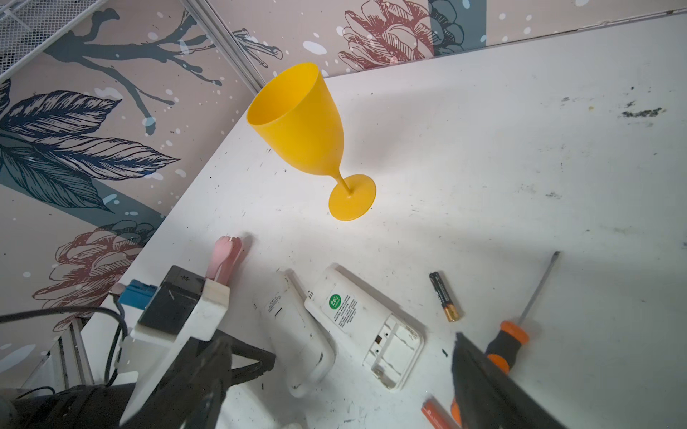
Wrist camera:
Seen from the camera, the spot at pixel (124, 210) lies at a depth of 59 cm.
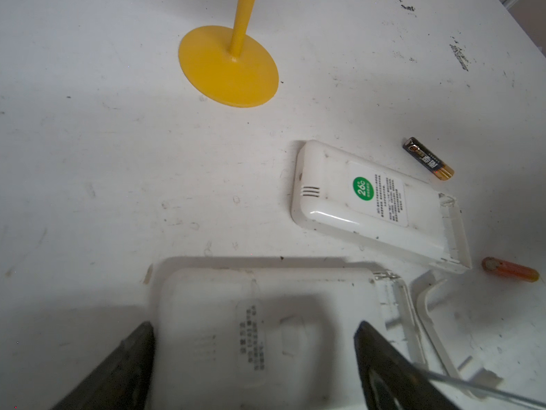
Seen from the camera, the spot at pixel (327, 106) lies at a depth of 19 cm.
